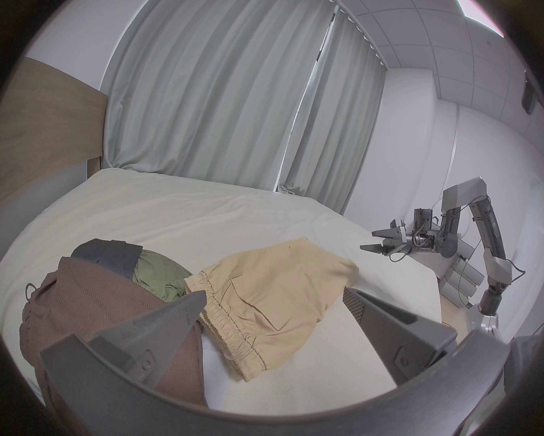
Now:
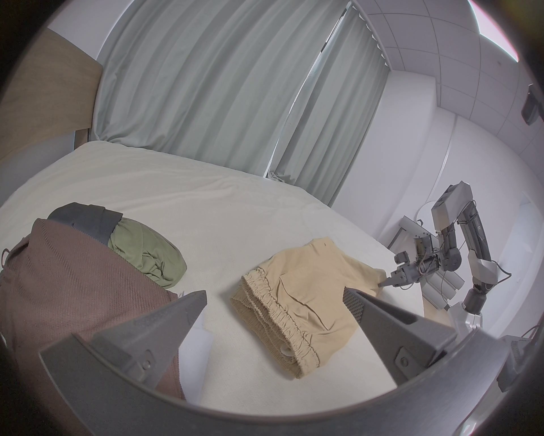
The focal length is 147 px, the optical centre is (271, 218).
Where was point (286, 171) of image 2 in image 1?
[296, 183]
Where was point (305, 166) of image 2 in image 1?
[314, 176]
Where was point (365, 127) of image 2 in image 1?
[370, 129]
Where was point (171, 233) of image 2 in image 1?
[189, 261]
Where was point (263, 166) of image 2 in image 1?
[272, 180]
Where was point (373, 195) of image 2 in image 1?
[385, 197]
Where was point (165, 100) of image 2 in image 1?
[172, 126]
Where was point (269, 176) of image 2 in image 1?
[278, 190]
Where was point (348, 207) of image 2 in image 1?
[361, 212]
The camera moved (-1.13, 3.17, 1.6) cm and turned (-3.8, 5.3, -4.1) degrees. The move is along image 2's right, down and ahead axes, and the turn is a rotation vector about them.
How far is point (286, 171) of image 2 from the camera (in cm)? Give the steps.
Same point in image 1: (296, 183)
Lens distortion: small
Without the rotation = (296, 183) rotated by (3.8, -5.3, 4.1) degrees = (285, 174)
Parallax in y = 174 - 171 = 3 px, too small to triangulate
Estimated depth ≈ 148.6 cm
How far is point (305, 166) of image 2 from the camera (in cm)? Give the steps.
Same point in image 1: (314, 176)
Lens distortion: small
Without the rotation = (314, 176) rotated by (3.8, -5.3, 4.1) degrees = (304, 169)
Parallax in y = 169 - 166 = 3 px, too small to triangulate
Estimated depth ≈ 166.9 cm
